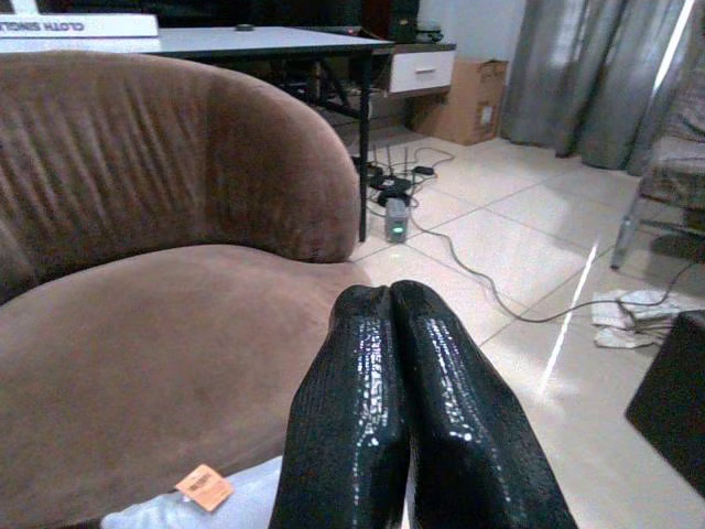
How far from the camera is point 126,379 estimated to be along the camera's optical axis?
580 mm

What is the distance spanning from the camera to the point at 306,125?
2.798ft

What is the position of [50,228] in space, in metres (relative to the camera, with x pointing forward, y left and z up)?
(0.793, 0.534, 0.056)

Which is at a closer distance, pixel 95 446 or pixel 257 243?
pixel 95 446

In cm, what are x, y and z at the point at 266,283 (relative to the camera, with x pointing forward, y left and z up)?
(78.5, 14.9, -4.1)

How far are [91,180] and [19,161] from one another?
0.356 ft

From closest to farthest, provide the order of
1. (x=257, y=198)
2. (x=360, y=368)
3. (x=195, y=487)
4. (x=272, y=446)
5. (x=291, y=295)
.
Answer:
(x=360, y=368), (x=195, y=487), (x=272, y=446), (x=291, y=295), (x=257, y=198)

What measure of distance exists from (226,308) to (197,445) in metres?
0.23

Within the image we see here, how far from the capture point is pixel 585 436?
993 mm

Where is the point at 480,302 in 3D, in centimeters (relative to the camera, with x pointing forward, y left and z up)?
(140.4, -40.6, -13.2)

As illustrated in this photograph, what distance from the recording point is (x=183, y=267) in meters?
0.83

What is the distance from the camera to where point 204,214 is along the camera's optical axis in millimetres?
924

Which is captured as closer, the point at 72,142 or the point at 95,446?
the point at 95,446

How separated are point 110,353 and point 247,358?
0.18 meters

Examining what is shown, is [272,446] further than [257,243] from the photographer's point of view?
No

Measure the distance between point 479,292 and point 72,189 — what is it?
3.758 ft

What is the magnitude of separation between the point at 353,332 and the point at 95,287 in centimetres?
83.2

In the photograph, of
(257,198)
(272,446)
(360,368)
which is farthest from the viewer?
(257,198)

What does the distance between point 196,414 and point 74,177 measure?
0.52 meters

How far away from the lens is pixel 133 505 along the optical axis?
47.3 centimetres

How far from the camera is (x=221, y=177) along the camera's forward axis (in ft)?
2.94

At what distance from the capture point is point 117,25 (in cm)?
115.7

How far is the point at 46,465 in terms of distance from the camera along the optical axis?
496 mm
